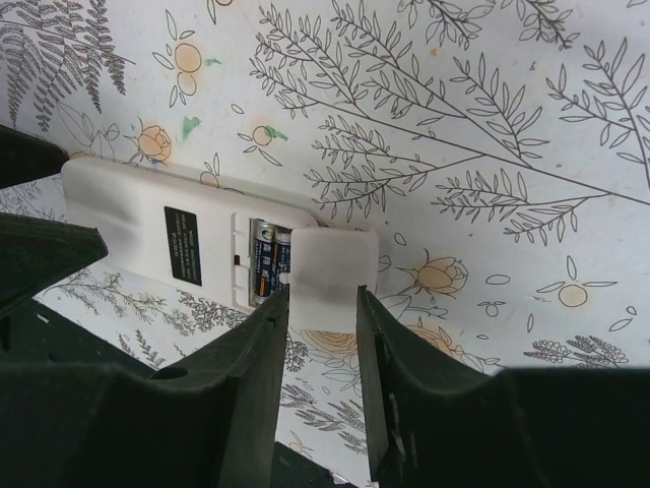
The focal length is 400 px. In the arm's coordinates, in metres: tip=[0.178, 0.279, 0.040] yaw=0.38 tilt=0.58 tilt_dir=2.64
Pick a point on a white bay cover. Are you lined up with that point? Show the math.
White bay cover: at (330, 259)
Spot straight below the gripper: (333, 284)
Error right in the picture: about -0.002 m
Error up in the picture: about 0.011 m
Picture right, in the arm's axes = (cos(yaw), sin(yaw)) = (cos(0.38), sin(0.38)) = (0.929, 0.371)
Picture up, in the arm's axes = (-sin(yaw), cos(yaw)) = (-0.371, 0.929)
Move = error right * picture right + error up * picture up = -0.002 * (0.929, 0.371) + 0.011 * (-0.371, 0.929) = (-0.006, 0.009) m
Goal = tip + move = (0.178, 0.279) + (-0.006, 0.009) = (0.172, 0.288) m
Length of the move = sqrt((-0.006)^2 + 0.009^2) = 0.011 m
Lined up (within 0.02 m)? 0.011 < 0.02, so yes
